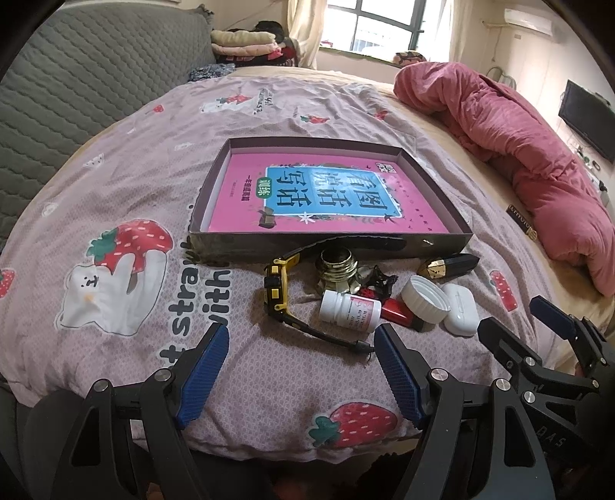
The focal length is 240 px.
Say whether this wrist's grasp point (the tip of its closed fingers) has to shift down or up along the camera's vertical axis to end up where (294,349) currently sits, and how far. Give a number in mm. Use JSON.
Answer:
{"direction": "down", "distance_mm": 32}

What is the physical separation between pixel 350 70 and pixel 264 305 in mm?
3084

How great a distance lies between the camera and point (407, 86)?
78.4cm

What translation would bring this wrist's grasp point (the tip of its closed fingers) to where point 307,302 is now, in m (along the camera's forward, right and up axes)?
(0.072, 0.003, 0.001)

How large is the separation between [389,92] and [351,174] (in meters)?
1.144

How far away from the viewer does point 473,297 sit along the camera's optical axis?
223mm

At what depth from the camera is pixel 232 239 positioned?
0.648 ft

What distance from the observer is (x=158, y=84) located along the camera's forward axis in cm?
66.9

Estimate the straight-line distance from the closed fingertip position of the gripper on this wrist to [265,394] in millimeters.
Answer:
70

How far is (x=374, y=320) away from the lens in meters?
0.171

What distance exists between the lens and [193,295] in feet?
0.618

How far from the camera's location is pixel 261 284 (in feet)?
0.684

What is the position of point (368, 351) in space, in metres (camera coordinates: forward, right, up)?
(0.173, 0.051, -0.069)

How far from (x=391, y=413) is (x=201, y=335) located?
0.533ft

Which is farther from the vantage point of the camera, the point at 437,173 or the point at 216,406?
the point at 437,173

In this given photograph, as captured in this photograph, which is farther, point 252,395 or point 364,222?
point 364,222

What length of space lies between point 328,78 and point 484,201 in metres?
1.172

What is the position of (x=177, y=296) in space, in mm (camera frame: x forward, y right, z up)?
(184, -109, -28)

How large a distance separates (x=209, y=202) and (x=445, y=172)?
0.440m

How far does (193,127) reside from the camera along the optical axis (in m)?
0.417

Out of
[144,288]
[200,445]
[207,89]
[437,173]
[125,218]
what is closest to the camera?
[200,445]

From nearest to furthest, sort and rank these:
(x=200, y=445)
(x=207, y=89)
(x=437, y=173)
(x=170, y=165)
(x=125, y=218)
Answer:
(x=200, y=445) → (x=125, y=218) → (x=170, y=165) → (x=437, y=173) → (x=207, y=89)

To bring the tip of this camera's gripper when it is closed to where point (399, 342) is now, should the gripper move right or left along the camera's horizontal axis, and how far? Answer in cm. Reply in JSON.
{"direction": "right", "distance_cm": 4.3}

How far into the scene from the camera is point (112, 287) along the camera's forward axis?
0.587 feet

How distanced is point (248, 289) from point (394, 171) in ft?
1.020

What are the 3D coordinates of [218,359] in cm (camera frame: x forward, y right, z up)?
(9.9, -4.0, -4.5)

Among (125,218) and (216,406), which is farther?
(125,218)
